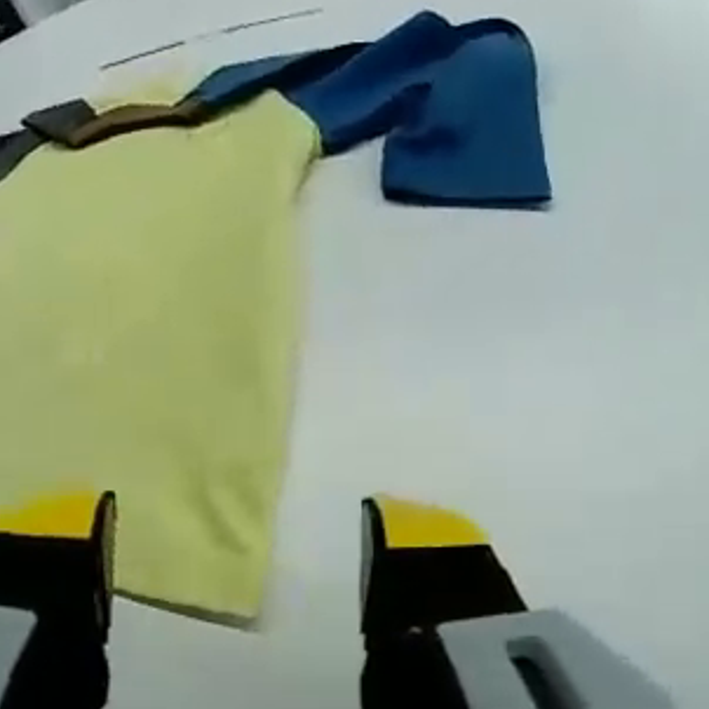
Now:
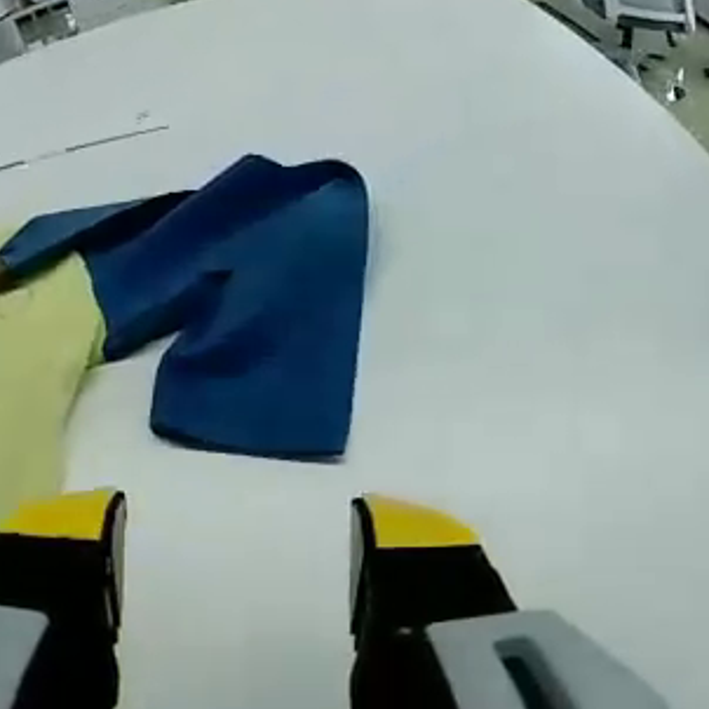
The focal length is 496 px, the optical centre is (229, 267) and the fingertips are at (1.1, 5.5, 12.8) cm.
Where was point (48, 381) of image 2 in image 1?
[270, 172]
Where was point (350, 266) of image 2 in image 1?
[524, 88]
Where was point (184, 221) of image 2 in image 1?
[370, 61]
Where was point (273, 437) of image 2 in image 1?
[494, 190]
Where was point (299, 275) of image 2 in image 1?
[484, 92]
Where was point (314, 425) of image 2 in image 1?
[524, 182]
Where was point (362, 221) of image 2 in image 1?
[529, 60]
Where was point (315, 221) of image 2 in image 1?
[488, 60]
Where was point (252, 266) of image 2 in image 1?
[445, 84]
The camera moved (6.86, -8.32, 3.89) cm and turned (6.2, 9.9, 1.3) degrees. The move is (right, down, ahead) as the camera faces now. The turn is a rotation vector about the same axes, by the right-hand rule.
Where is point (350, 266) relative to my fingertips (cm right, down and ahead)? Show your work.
In image 1: (524, 88)
Lens distortion: too large to triangulate
Depth by eye ≈ 24.3 cm
Right of the camera ≈ 6.1 cm
Down from the camera ≈ -0.1 cm
From the fingertips = (right, down, depth) − fingertips = (6.1, -0.1, 24.3) − (1.1, 5.5, 12.8) = (5.0, -5.6, 11.5) cm
Between the fingers? no
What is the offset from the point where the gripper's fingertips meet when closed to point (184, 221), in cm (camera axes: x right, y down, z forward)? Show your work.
In image 1: (370, 61)
Lens distortion: too large to triangulate
Depth by eye ≈ 29.7 cm
Right of the camera = (x − centre x) × depth ÷ focal length = (184 − 229) × 29.7 ÷ 496 = -2.7 cm
Down from the camera = (y − centre y) × depth ÷ focal length = (221 − 267) × 29.7 ÷ 496 = -2.8 cm
From the fingertips = (right, down, depth) − fingertips = (-2.7, -2.8, 29.7) − (1.1, 5.5, 12.8) = (-3.8, -8.3, 16.9) cm
Between the fingers? no
